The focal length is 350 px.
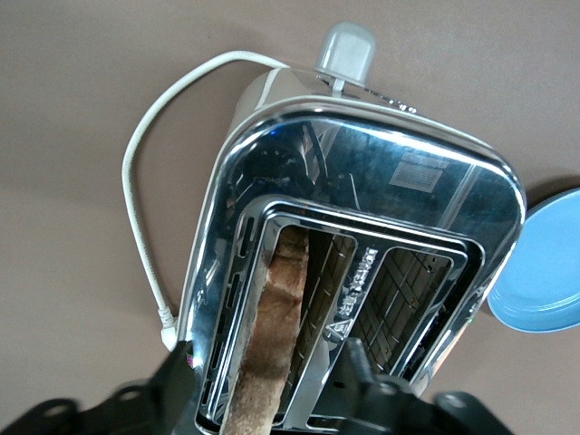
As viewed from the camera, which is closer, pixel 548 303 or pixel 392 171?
pixel 392 171

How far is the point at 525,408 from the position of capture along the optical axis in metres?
0.55

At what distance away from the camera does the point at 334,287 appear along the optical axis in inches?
6.90

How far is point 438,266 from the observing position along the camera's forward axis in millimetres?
180

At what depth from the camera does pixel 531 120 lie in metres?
0.33

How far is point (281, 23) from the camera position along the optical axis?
0.901 feet

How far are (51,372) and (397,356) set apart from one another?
427mm

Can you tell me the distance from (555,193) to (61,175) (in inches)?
19.43

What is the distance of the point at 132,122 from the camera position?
0.30m

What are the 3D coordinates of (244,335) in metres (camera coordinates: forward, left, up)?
(0.164, 0.023, -0.054)

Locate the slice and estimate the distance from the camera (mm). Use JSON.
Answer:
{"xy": [272, 336], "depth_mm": 138}

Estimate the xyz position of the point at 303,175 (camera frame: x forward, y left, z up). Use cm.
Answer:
(14.3, -0.4, 1.9)

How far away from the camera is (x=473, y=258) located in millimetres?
171

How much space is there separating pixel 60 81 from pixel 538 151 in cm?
43.9

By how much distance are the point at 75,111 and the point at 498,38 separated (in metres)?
0.36

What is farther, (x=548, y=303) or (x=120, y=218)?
(x=548, y=303)

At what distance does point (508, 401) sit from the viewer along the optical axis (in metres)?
0.54

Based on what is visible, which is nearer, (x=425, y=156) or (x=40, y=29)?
(x=425, y=156)

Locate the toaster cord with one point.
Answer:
[136,208]
